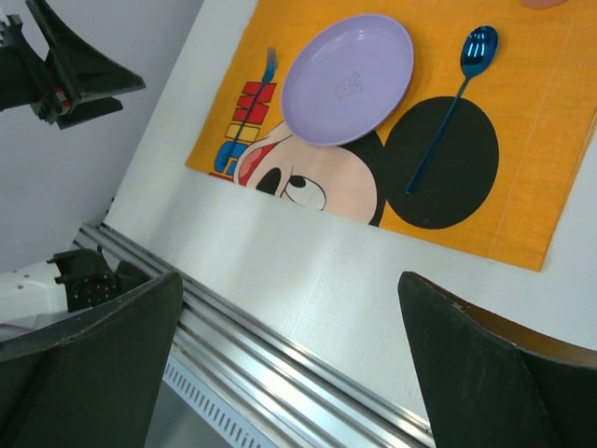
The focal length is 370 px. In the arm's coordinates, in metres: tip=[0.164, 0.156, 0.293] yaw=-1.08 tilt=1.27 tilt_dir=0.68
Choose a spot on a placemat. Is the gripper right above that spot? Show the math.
Placemat: pixel (506, 161)
Where the gripper would land: (433, 326)
Offset right in the image ≈ 0.096 m
Offset up in the image ≈ 0.163 m
Image right, in the arm's axes = (cos(yaw), sin(yaw)) = (cos(-1.08), sin(-1.08)) = (0.471, -0.882)
Image up, in the arm's axes = (-sin(yaw), cos(yaw)) = (0.882, 0.471)
Move = offset right × image right + offset up × image up = 0.096 × (0.471, -0.882) + 0.163 × (0.882, 0.471) = (0.189, -0.008) m
Goal = tip + move = (0.164, 0.156) + (0.189, -0.008) = (0.353, 0.148) m
Distance to move = √(0.189² + (-0.008)²) = 0.189 m
Lined up (within 0.02 m)? 0.189 ≥ 0.02, so no
